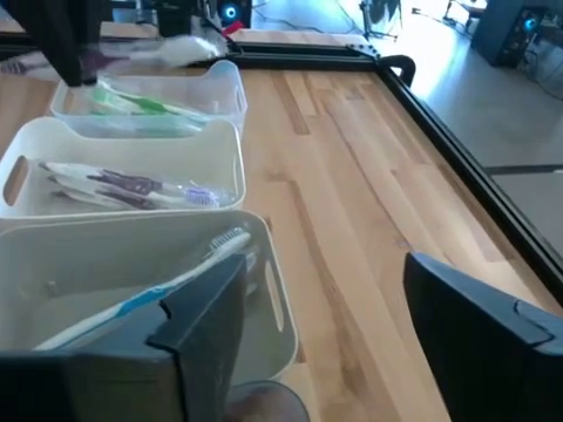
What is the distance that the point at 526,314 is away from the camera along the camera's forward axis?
0.227 ft

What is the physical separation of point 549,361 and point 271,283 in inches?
9.20

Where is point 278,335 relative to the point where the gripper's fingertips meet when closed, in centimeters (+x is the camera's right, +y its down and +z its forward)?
(-1.7, 6.8, 15.5)

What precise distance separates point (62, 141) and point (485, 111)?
268.9 cm

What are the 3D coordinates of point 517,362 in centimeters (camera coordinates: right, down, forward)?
(3.9, 2.5, 6.2)

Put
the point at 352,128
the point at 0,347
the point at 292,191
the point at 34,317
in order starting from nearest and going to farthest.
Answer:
the point at 0,347 < the point at 34,317 < the point at 292,191 < the point at 352,128

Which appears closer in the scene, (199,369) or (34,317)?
(199,369)

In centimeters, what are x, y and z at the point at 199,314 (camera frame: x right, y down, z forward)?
(-1.5, 1.9, 7.0)

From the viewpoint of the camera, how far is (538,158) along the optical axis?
84.75 inches

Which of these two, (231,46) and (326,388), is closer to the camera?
(326,388)

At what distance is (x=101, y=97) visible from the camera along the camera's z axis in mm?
444

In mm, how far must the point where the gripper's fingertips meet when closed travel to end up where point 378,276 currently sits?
285

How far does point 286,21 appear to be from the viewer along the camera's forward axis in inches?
122.23

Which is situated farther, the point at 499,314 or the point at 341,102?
the point at 341,102

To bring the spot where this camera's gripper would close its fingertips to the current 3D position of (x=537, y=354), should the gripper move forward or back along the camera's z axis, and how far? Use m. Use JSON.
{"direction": "back", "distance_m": 0.051}

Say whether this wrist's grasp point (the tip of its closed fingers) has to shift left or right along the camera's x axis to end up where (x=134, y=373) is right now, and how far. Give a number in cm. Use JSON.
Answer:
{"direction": "left", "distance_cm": 3.3}

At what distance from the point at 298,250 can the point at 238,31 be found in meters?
0.539

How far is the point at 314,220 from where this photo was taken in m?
0.423

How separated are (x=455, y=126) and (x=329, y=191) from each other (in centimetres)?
217.0

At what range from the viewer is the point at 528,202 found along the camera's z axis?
1862 millimetres

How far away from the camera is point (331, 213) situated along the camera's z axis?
43.4cm

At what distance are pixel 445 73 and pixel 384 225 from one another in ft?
9.482

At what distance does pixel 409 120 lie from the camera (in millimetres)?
605

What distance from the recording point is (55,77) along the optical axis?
29.8cm

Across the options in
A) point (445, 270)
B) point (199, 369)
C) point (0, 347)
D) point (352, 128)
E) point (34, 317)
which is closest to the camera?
point (199, 369)

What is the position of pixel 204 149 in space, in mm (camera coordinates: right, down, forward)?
(-82, -67, 417)
